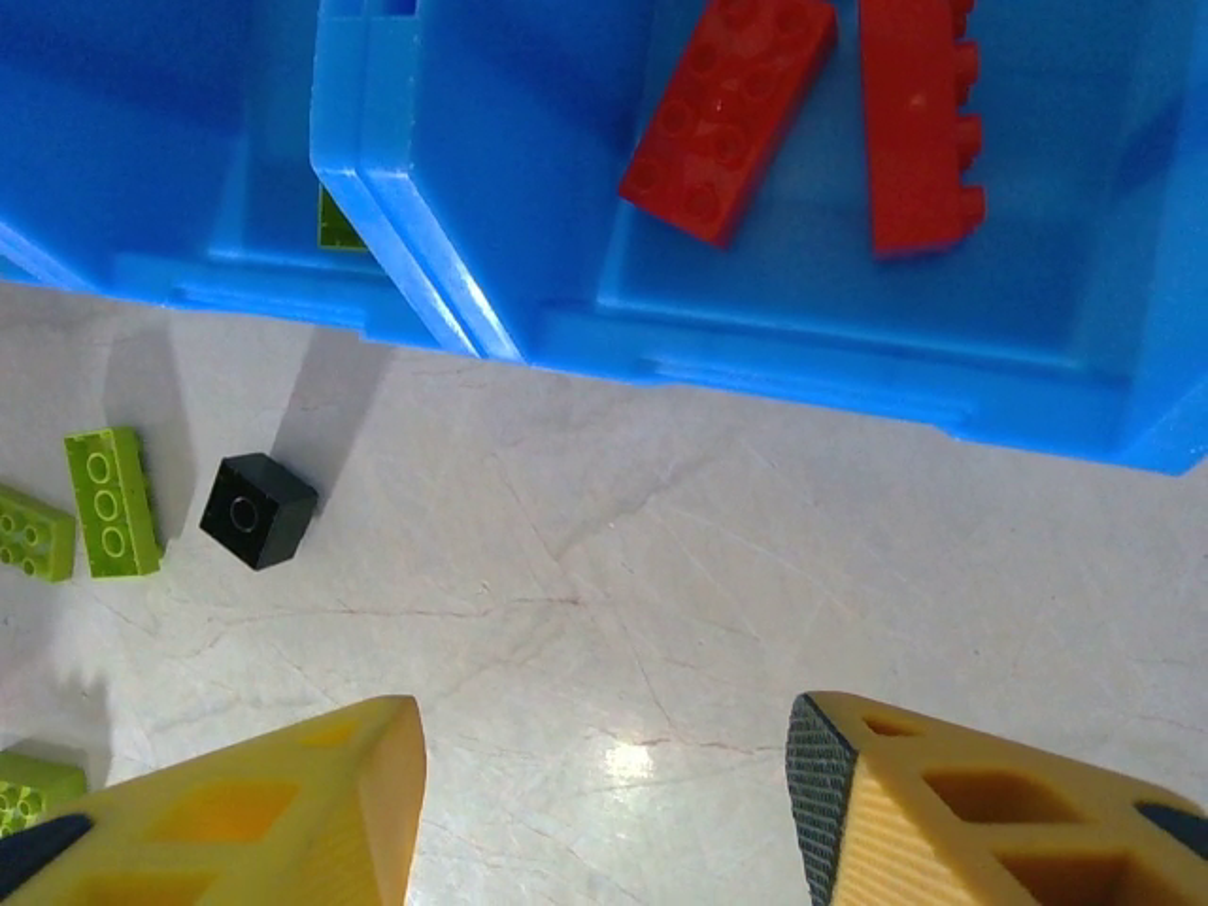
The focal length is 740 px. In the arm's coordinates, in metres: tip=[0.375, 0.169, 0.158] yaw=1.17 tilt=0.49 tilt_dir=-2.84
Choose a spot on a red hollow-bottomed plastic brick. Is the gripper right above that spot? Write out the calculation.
Red hollow-bottomed plastic brick: pixel (752, 61)
Spot straight below the gripper: (758, 528)
Offset right in the image ≈ 0.001 m
Offset up in the image ≈ 0.129 m
Image right, in the arm's axes = (cos(yaw), sin(yaw)) = (cos(1.17), sin(1.17)) = (0.390, 0.921)
Image up, in the arm's axes = (-sin(yaw), cos(yaw)) = (-0.921, 0.390)
Move = offset right · image right + offset up · image up = 0.001 · (0.390, 0.921) + 0.129 · (-0.921, 0.390) = (-0.118, 0.051) m
Goal = tip + move = (0.375, 0.169) + (-0.118, 0.051) = (0.257, 0.220) m
Distance to move = √((-0.118)² + 0.051²) = 0.129 m
Lined up (within 0.02 m)? 0.129 ≥ 0.02, so no
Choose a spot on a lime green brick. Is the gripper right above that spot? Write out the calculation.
Lime green brick: pixel (102, 457)
Spot straight below the gripper: (758, 528)
Offset right in the image ≈ -0.270 m
Offset up in the image ≈ 0.018 m
Image right, in the arm's axes = (cos(yaw), sin(yaw)) = (cos(1.17), sin(1.17)) = (0.390, 0.921)
Image up, in the arm's axes = (-sin(yaw), cos(yaw)) = (-0.921, 0.390)
Move = offset right · image right + offset up · image up = -0.270 · (0.390, 0.921) + 0.018 · (-0.921, 0.390) = (-0.122, -0.242) m
Goal = tip + move = (0.375, 0.169) + (-0.122, -0.242) = (0.253, -0.073) m
Distance to move = √((-0.122)² + (-0.242)²) = 0.271 m
Lined up (within 0.02 m)? 0.271 ≥ 0.02, so no
